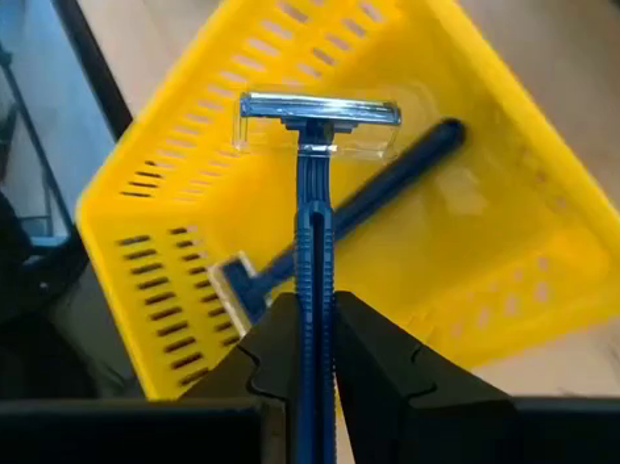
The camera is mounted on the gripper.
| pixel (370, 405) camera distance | 0.073 m |
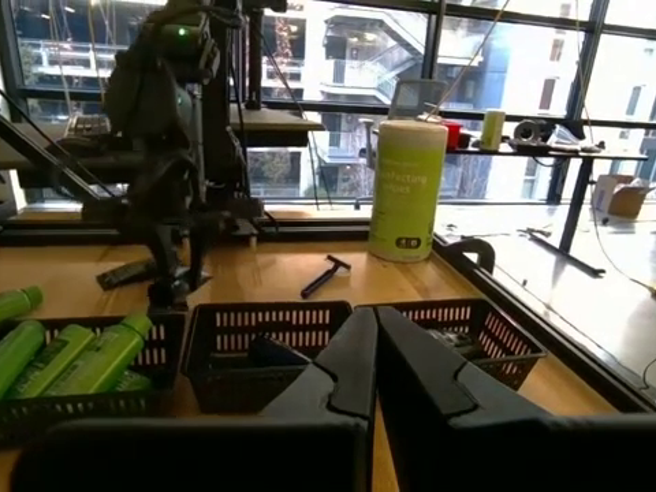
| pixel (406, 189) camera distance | 0.662 m |
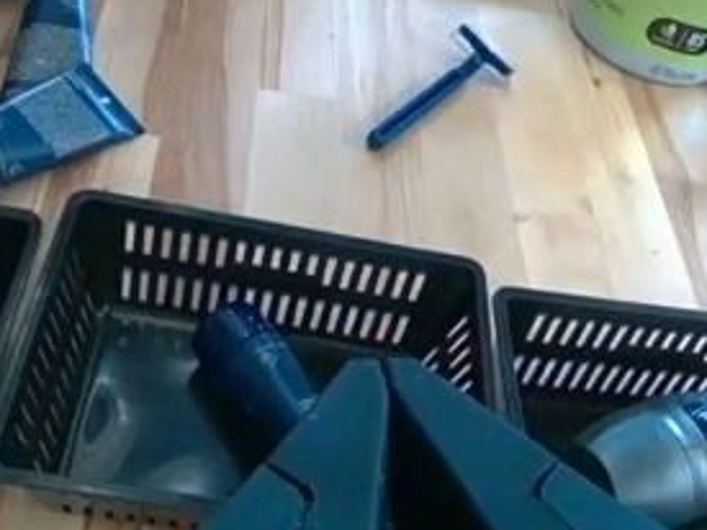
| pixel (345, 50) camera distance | 0.468 m |
